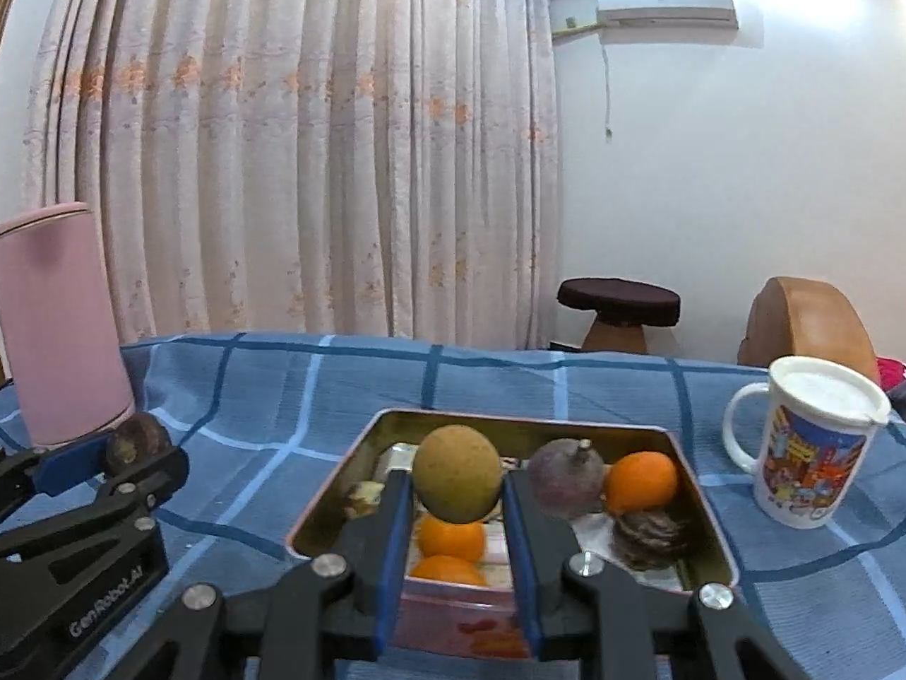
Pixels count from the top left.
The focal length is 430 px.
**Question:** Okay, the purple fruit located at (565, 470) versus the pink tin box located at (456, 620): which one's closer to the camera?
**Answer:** The pink tin box

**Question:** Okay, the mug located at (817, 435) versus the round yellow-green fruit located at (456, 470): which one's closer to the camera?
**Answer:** The round yellow-green fruit

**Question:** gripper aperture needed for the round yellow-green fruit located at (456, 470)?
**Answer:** About 25 mm

